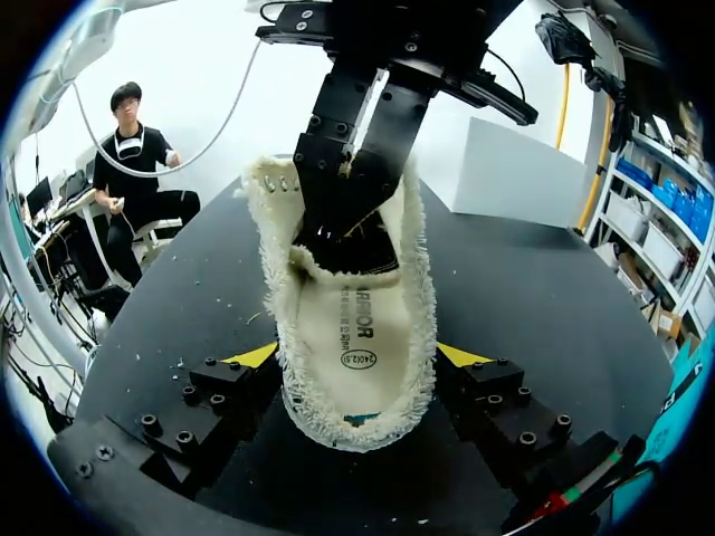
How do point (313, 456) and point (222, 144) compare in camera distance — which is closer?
point (313, 456)

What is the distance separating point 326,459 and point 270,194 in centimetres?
14.0

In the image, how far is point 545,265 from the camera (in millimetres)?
225

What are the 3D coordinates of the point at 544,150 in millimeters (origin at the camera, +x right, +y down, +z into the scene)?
(281, -176, 244)

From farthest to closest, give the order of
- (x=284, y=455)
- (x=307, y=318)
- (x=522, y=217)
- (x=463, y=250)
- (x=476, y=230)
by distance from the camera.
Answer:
1. (x=522, y=217)
2. (x=476, y=230)
3. (x=463, y=250)
4. (x=307, y=318)
5. (x=284, y=455)

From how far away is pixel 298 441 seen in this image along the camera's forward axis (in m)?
0.090

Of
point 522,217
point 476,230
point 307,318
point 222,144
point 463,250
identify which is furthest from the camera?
point 222,144

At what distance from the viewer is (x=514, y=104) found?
7.0cm

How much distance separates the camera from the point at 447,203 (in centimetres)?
32.2

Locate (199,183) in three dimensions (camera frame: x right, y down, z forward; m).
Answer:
(-1.159, -0.589, 1.336)

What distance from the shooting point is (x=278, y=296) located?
0.101m

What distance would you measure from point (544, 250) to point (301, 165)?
321 mm

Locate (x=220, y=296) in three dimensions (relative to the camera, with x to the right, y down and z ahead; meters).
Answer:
(-0.110, 0.024, 0.162)

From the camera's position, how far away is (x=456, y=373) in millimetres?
80

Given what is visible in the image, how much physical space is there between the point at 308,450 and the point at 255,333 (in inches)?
3.24

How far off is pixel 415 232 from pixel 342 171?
0.140 feet

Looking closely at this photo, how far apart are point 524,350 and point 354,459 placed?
0.449 feet

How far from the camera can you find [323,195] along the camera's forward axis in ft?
0.328

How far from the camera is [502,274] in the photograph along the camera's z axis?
8.06 inches

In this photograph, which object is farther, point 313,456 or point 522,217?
point 522,217

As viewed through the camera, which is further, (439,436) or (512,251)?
(512,251)

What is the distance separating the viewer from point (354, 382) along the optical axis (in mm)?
97

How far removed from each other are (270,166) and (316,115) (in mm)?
47
